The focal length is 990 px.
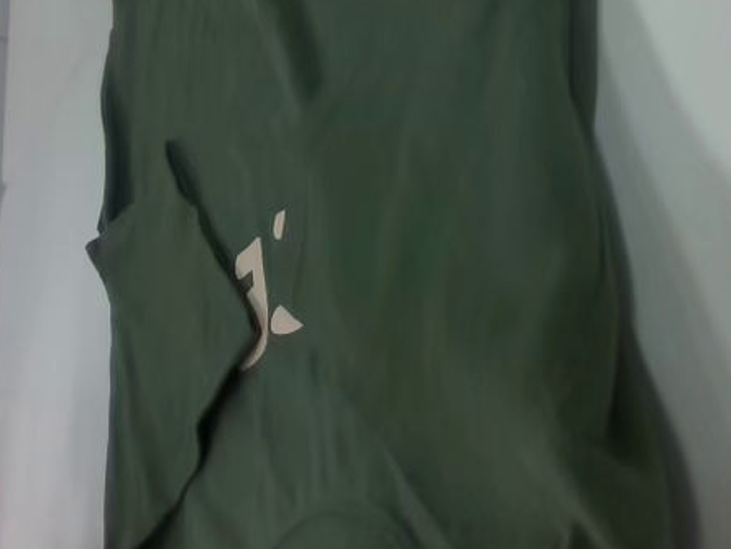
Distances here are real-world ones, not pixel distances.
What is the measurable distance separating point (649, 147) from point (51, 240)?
62.7 centimetres

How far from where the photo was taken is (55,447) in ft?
2.29

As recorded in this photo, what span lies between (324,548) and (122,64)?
1.303 feet

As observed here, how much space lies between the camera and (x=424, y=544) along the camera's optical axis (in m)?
0.30

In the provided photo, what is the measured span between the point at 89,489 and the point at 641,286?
451mm

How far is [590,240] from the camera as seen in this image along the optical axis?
262mm

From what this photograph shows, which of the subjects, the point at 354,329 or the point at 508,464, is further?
the point at 354,329

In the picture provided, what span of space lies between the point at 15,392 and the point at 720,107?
719mm

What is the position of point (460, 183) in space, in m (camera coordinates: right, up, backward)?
(0.029, 0.028, -0.303)

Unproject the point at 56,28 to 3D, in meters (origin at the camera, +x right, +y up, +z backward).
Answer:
(-0.271, 0.216, -0.872)

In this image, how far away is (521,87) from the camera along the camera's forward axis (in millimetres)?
285

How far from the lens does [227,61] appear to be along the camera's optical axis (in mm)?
488

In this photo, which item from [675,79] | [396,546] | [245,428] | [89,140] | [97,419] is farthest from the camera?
[89,140]

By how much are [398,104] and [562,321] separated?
113 millimetres

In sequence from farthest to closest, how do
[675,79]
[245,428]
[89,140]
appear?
[89,140], [245,428], [675,79]

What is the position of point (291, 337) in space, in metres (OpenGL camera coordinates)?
(-0.029, -0.025, -0.395)

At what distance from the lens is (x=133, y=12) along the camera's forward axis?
2.099 feet

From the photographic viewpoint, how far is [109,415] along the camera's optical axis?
0.55 m

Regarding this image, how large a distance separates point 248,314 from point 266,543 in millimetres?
94

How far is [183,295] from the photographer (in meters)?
0.49

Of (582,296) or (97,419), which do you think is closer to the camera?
(582,296)

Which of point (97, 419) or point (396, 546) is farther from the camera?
point (97, 419)

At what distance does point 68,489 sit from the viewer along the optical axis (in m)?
0.66
